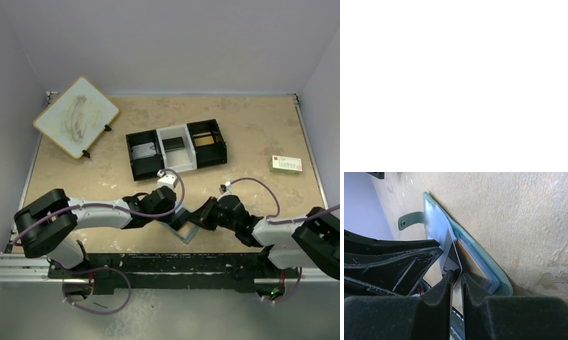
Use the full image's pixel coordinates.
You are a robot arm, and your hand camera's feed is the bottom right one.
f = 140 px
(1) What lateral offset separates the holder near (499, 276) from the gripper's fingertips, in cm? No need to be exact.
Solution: right: 4 centimetres
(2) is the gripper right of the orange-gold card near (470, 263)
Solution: nope
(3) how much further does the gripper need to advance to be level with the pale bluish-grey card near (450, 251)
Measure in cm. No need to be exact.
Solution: about 3 centimetres
